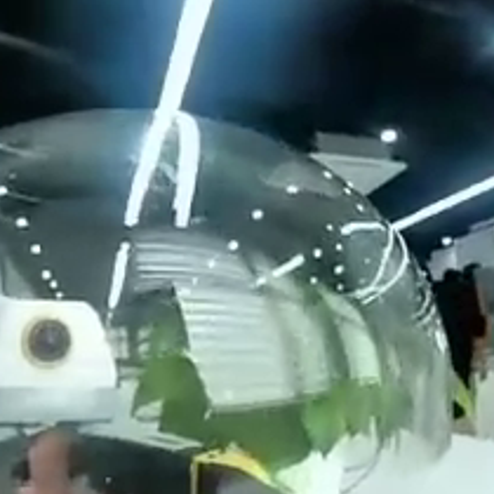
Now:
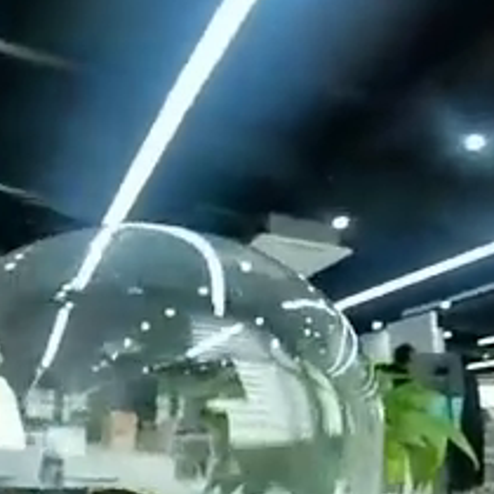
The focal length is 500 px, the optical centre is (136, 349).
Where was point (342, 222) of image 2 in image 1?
[390, 135]
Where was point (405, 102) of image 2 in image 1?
[436, 0]
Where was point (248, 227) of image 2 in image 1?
[296, 146]
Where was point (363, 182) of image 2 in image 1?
[405, 91]
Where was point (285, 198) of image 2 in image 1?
[328, 113]
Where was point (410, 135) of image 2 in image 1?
[446, 35]
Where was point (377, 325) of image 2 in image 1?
[446, 241]
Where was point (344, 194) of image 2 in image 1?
[388, 105]
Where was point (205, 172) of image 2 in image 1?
[241, 97]
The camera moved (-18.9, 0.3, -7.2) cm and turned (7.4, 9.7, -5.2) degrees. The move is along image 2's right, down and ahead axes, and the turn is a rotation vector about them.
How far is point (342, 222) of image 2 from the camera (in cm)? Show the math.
Same point in image 1: (390, 135)
Lens distortion: too large to triangulate
Estimated depth: about 377.4 cm
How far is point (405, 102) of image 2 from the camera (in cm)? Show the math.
Same point in image 1: (436, 0)
Lens distortion: too large to triangulate
Estimated depth: about 245.3 cm
